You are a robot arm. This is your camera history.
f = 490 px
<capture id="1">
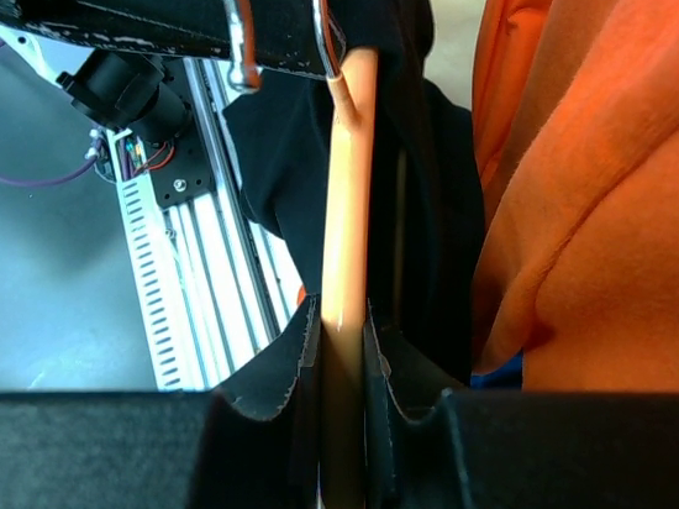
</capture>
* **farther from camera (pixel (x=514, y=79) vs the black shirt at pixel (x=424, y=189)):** Pixel (x=514, y=79)
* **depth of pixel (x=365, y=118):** 0.131 m
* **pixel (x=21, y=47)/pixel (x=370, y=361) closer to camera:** Pixel (x=370, y=361)
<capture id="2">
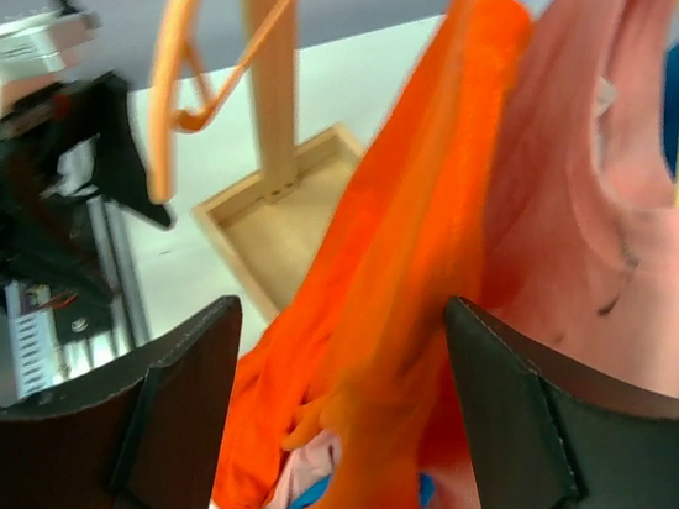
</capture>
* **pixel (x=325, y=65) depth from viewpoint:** 0.771 m
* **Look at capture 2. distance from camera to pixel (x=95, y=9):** 0.650 m
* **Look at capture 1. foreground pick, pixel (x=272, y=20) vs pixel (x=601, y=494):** Pixel (x=601, y=494)
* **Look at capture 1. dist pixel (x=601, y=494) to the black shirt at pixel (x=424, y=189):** 0.142 m
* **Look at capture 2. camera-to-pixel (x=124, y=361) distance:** 0.096 m
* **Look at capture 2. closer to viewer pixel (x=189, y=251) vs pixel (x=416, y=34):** Pixel (x=189, y=251)
